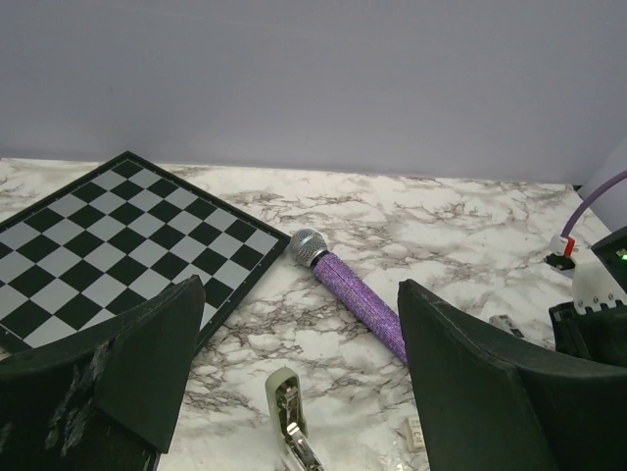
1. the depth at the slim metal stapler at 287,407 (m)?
0.344 m.
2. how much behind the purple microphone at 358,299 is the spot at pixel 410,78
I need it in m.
0.123 m.
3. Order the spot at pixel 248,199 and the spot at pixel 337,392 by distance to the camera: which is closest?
The spot at pixel 337,392.
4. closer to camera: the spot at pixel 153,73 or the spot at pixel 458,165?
The spot at pixel 153,73.
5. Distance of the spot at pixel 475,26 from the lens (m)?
0.579 m.
